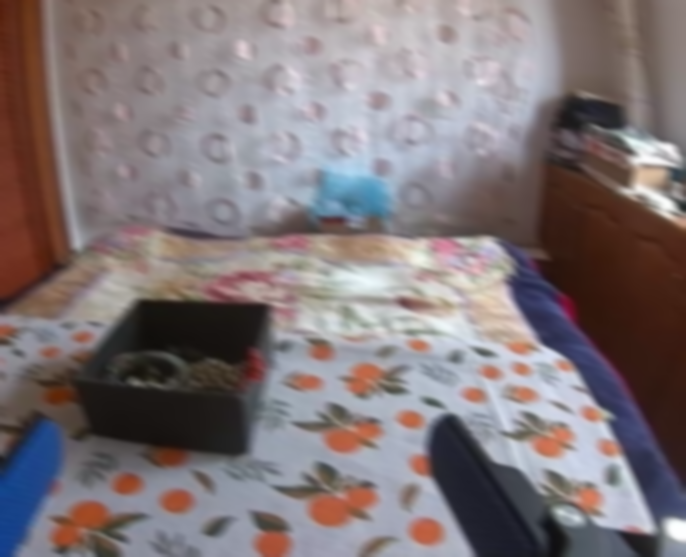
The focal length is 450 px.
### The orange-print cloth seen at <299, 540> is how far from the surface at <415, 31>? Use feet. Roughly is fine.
7 ft

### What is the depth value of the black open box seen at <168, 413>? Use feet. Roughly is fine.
1 ft

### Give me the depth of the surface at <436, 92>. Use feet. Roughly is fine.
6 ft

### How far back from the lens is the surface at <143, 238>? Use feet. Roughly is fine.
5 ft

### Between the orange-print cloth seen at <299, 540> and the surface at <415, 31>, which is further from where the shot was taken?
The surface at <415, 31>

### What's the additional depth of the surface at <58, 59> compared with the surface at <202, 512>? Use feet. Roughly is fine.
5 ft

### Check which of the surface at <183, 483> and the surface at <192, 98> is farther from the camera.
The surface at <192, 98>

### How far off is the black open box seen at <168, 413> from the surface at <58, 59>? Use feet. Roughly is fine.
8 ft

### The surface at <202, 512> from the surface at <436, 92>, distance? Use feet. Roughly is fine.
7 ft

